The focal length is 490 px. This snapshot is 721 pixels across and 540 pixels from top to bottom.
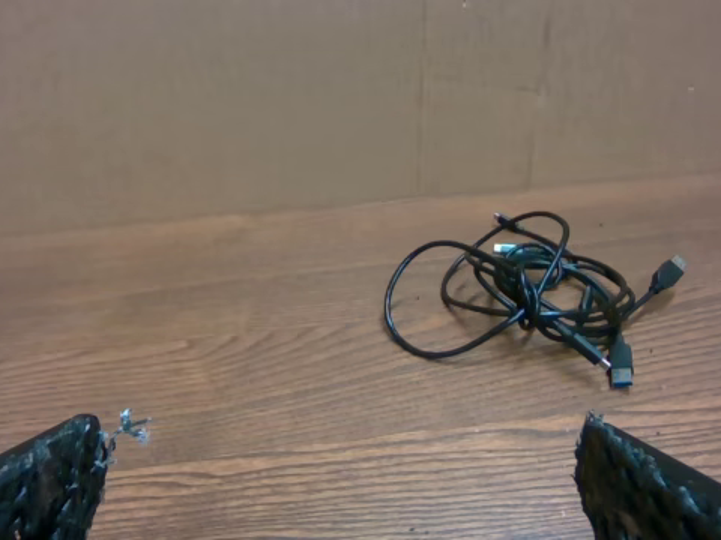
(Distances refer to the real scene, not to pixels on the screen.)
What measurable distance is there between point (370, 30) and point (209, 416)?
1.420 ft

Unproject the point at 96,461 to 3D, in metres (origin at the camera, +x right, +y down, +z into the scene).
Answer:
(-0.050, 0.037, 0.091)

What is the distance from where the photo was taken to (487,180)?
638 millimetres

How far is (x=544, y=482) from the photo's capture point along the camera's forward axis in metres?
0.27

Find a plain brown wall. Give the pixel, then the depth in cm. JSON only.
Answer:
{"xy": [165, 104], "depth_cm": 54.0}

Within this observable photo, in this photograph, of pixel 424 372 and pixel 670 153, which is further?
pixel 670 153

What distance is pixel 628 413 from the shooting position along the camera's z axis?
12.23 inches

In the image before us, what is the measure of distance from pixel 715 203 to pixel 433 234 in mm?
339

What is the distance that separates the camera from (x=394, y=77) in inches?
22.09

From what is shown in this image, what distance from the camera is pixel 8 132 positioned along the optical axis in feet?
1.74

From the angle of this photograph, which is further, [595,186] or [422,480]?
[595,186]

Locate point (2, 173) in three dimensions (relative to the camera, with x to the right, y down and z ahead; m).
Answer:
(-0.418, -0.113, 0.552)

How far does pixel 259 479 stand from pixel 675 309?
13.75 inches

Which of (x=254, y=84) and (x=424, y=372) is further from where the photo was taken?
(x=254, y=84)

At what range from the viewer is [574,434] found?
0.30 meters

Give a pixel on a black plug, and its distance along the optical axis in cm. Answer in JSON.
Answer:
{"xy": [622, 365], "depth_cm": 33.6}

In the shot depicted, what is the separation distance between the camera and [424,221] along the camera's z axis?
566 millimetres

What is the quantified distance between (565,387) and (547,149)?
0.39m

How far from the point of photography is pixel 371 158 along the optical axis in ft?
1.98
